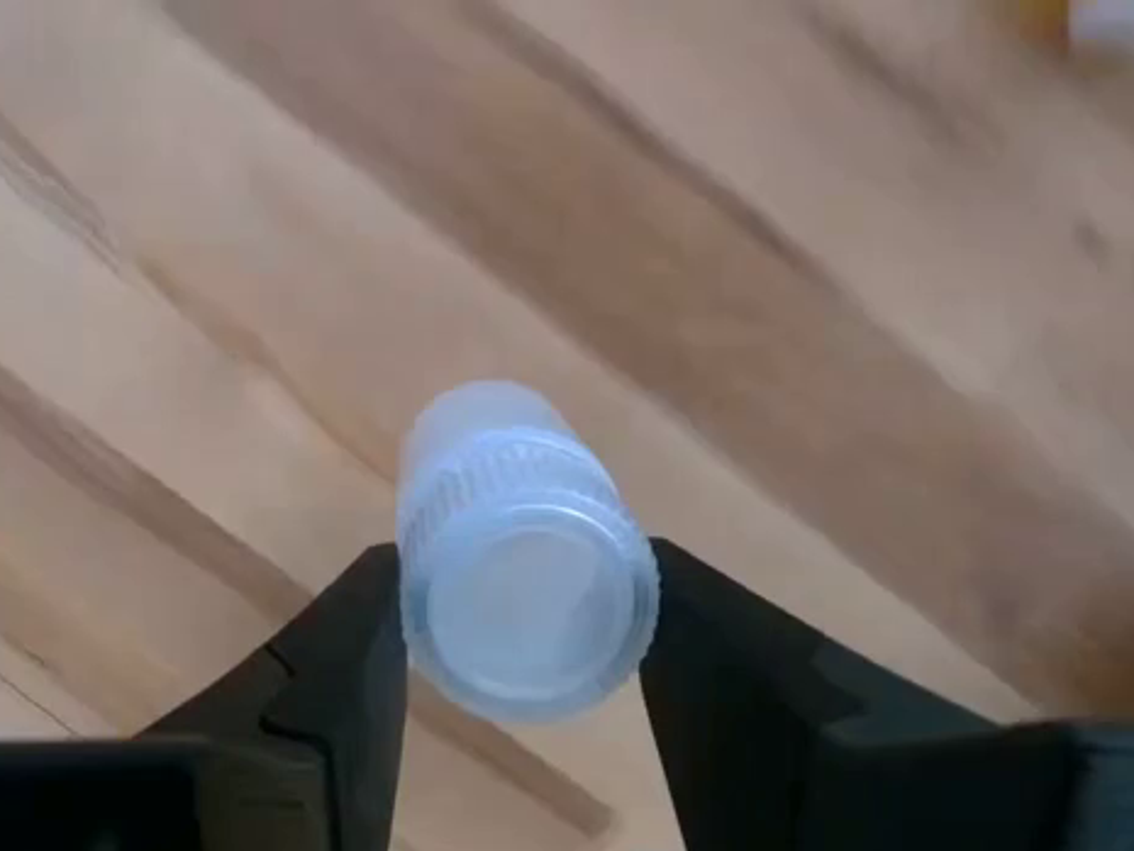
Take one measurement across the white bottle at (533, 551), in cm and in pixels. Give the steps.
Physical size: about 2.8 cm
Endpoints: (401, 551), (649, 551)
Apparent size = 649 - 401 = 248 px
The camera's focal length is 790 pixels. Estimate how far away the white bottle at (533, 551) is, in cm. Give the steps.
Depth = focal length * physical size / apparent size = 790 * 2.8 / 248 = 8.9 cm
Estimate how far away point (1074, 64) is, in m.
0.16
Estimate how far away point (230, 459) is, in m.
0.19
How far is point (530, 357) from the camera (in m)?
0.18
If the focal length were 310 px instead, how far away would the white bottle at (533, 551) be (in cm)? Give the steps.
Depth = focal length * physical size / apparent size = 310 * 2.8 / 248 = 3.5 cm
